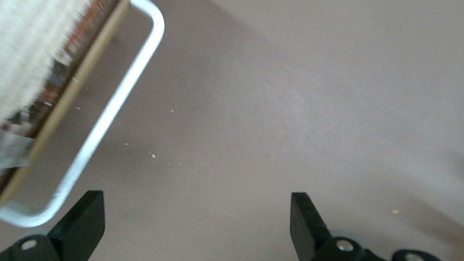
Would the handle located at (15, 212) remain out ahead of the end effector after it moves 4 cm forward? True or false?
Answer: false
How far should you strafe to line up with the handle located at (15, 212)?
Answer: left 4.3 in
